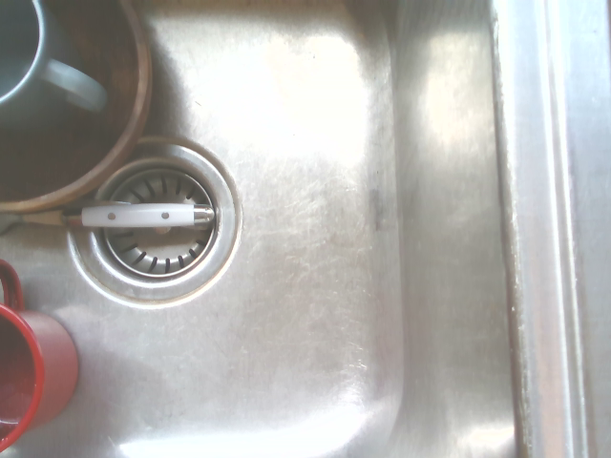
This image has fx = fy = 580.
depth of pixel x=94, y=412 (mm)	391
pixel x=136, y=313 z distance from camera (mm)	397
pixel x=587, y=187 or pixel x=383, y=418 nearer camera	pixel x=587, y=187
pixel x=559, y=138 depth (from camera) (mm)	208
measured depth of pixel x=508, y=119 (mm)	213
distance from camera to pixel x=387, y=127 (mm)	408
